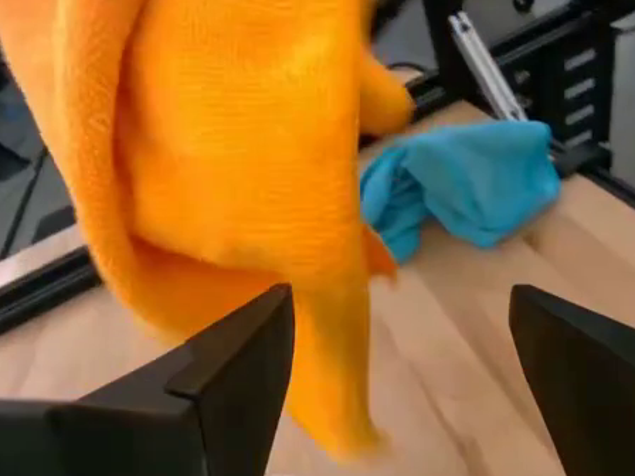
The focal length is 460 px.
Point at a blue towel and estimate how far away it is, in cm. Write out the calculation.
Position in the image: (468, 173)
Opposite edges: (448, 128), (468, 240)
Apparent span = sqrt((468 - 448)**2 + (240 - 128)**2) = 114 px
Physical span ~ 10.4 cm
Distance from the camera = focal length * physical span / apparent span = 460 * 10.4 / 114 = 42.0 cm
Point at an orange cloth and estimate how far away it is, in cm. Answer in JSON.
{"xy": [204, 81], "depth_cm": 12.0}
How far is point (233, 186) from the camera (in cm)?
12.5
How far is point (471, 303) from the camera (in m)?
0.376
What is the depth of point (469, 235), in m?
0.413
